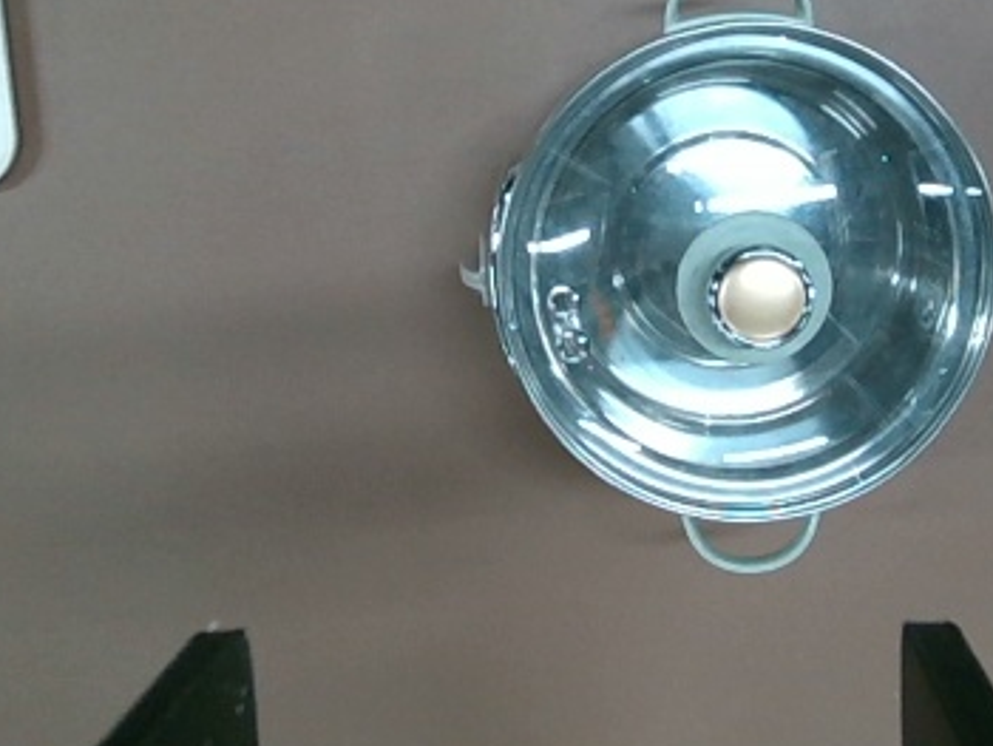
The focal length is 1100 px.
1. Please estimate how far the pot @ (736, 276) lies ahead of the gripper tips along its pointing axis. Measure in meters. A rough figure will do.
About 0.31 m along the axis.
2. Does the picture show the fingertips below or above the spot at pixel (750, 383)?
In the picture, the fingertips are below the spot at pixel (750, 383).
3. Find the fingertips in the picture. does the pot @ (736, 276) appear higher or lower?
The pot @ (736, 276) is higher in the picture.
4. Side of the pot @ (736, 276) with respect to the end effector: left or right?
Should be right.
